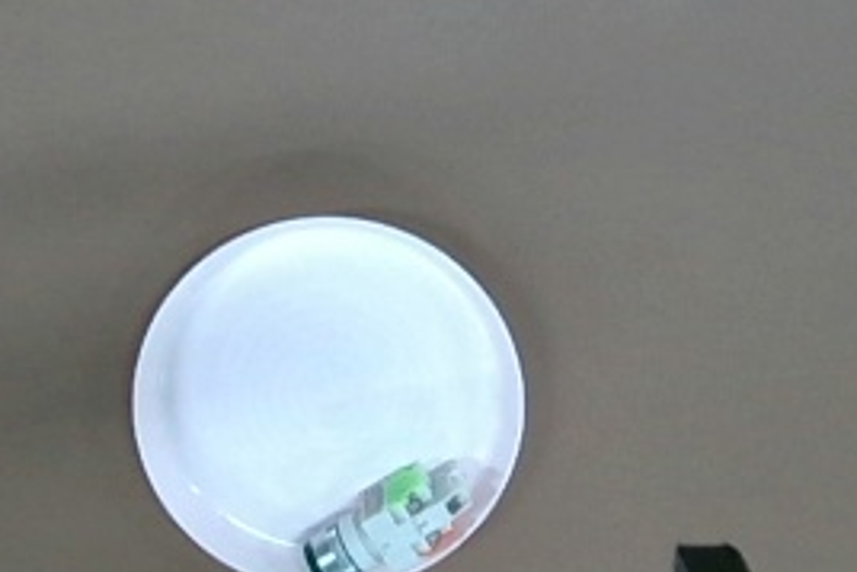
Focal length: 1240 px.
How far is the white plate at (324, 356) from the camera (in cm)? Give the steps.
Actual span ≈ 18.3 cm
Edges: (135, 405), (522, 405)
Span in the image = 522 - 135 = 387 px
Distance = focal length × actual span / span in the image = 1240 × 18.3 / 387 = 58.6 cm
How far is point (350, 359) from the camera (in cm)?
59.3
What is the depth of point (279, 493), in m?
0.600
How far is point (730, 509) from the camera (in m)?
0.609
